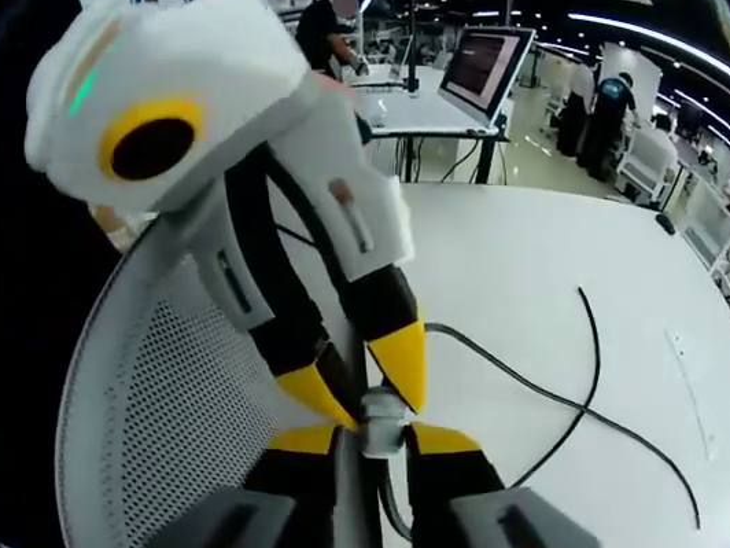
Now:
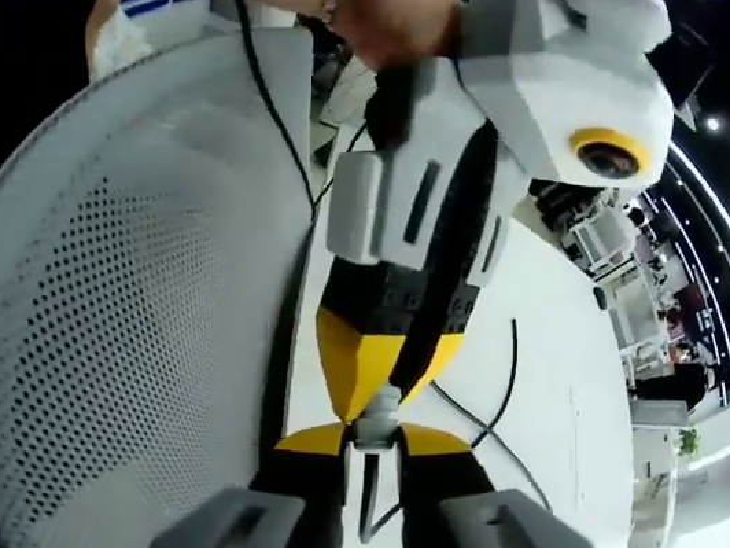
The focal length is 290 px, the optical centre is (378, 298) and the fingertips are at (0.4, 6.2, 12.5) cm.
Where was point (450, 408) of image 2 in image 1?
[537, 400]
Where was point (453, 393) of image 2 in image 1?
[537, 382]
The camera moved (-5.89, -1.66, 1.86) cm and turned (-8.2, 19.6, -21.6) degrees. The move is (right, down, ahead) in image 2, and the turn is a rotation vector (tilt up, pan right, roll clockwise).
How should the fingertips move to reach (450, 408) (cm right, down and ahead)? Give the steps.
In image 1: (537, 400)
Lens distortion: too large to triangulate
Estimated depth ≈ 32.9 cm
Right of the camera ≈ 8.9 cm
Down from the camera ≈ 13.5 cm
Offset = (right, down, depth) − fingertips = (8.9, 13.5, 32.9) − (0.4, 6.2, 12.5) = (8.5, 7.3, 20.4) cm
Between the fingers? no
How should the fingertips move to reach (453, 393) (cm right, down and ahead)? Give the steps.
In image 1: (537, 382)
Lens distortion: too large to triangulate
Estimated depth ≈ 34.2 cm
Right of the camera ≈ 9.5 cm
Down from the camera ≈ 11.9 cm
Offset = (right, down, depth) − fingertips = (9.5, 11.9, 34.2) − (0.4, 6.2, 12.5) = (9.1, 5.7, 21.7) cm
Between the fingers? no
